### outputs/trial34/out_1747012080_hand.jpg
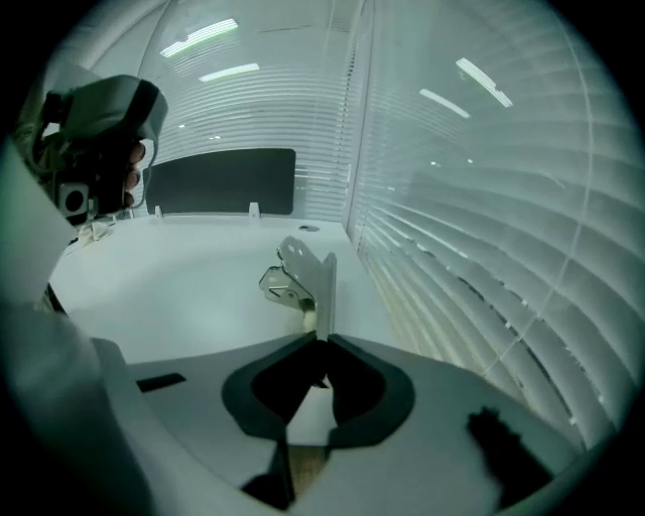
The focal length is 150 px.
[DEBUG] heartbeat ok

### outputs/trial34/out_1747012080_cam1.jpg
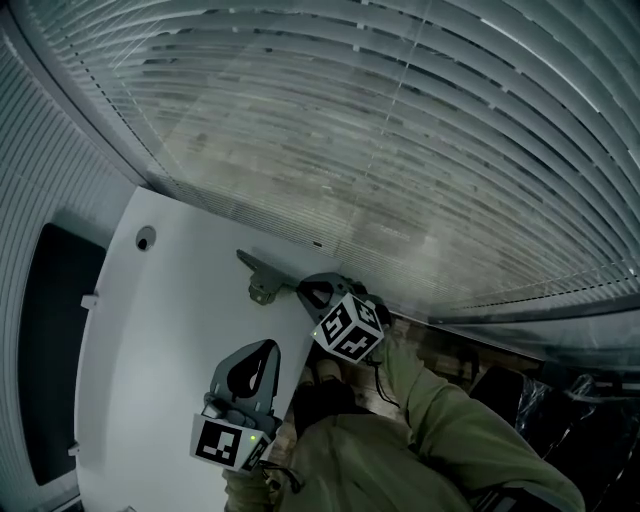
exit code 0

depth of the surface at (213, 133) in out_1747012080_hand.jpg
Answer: 0.424 m
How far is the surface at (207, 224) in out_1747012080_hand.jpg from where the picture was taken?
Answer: 0.438 m
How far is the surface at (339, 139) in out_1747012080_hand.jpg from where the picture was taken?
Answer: 0.471 m
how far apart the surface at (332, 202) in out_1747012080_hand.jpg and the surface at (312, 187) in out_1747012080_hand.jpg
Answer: 0.092 m
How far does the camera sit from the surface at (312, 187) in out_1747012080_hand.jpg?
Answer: 0.549 m
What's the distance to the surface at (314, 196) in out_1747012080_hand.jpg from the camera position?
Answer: 0.563 m
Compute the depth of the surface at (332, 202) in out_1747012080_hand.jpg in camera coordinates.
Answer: 0.575 m
